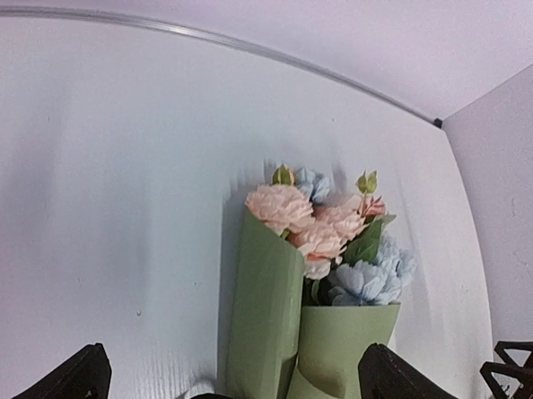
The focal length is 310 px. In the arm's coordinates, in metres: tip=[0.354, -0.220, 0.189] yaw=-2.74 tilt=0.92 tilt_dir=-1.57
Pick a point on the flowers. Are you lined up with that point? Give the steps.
Flowers: at (318, 233)
Spot straight below the gripper: (144, 337)
Gap right in the image ≈ 0.149 m
Gap up in the image ≈ 0.100 m
Image right, in the arm's axes = (cos(yaw), sin(yaw)) = (cos(-2.74), sin(-2.74)) = (-0.920, -0.391)
Image up, in the arm's axes = (-sin(yaw), cos(yaw)) = (0.391, -0.920)
Move = gap right × image right + gap up × image up = 0.149 × (-0.920, -0.391) + 0.100 × (0.391, -0.920) = (-0.098, -0.150) m
Target = tip + move = (0.354, -0.220) + (-0.098, -0.150) = (0.256, -0.370) m
Distance to move = √((-0.098)² + (-0.150)²) = 0.179 m
Lined up (within 0.02 m)? 0.179 ≥ 0.02, so no
